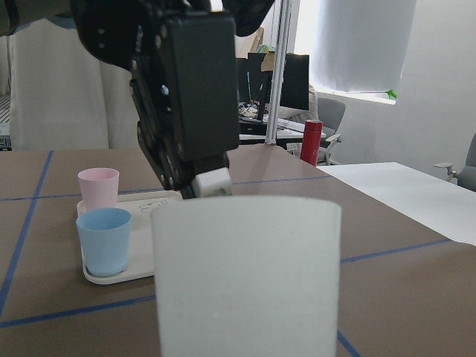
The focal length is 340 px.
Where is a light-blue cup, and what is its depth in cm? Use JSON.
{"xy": [103, 234], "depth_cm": 47.2}
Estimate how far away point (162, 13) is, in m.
0.182
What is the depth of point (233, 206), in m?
0.131
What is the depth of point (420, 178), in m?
1.450
